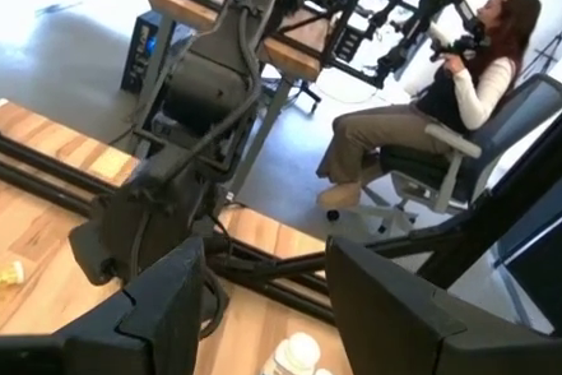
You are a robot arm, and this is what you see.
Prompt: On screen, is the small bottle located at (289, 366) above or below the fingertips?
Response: below

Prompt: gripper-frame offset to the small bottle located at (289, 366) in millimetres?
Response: right: 62 millimeters, then down: 310 millimeters, then forward: 283 millimeters

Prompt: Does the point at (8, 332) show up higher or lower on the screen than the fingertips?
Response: lower

